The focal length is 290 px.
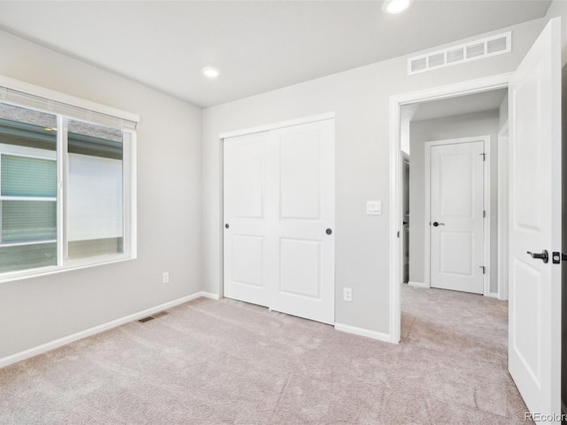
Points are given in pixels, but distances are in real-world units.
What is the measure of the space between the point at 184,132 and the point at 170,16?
66.8 inches

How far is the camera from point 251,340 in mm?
2579

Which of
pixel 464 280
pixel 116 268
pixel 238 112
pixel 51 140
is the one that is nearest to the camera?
pixel 51 140

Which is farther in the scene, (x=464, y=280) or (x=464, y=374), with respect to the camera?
(x=464, y=280)

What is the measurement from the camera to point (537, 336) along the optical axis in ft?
5.27

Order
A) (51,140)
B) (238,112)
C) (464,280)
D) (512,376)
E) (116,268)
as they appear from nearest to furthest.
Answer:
(512,376)
(51,140)
(116,268)
(238,112)
(464,280)

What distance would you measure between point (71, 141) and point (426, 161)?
4475 mm

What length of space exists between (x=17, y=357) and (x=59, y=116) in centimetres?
195

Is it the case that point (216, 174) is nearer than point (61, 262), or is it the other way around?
point (61, 262)

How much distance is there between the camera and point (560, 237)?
145 centimetres

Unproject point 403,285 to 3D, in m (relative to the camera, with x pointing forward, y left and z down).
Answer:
(4.58, -1.83, 1.12)

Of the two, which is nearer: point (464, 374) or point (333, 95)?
point (464, 374)

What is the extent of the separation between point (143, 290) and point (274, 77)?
2615mm

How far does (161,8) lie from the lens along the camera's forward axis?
1.87m

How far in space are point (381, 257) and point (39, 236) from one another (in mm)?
2897

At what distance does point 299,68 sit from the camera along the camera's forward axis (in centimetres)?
273

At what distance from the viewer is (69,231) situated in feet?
8.25

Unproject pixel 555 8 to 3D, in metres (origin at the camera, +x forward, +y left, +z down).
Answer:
(1.87, -1.65, -1.24)

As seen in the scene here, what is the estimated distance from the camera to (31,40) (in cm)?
218

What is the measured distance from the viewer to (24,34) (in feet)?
6.90

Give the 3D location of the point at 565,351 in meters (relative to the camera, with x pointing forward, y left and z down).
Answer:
(1.73, -1.58, 0.78)

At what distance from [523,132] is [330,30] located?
4.66 feet

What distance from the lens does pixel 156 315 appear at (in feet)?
10.2
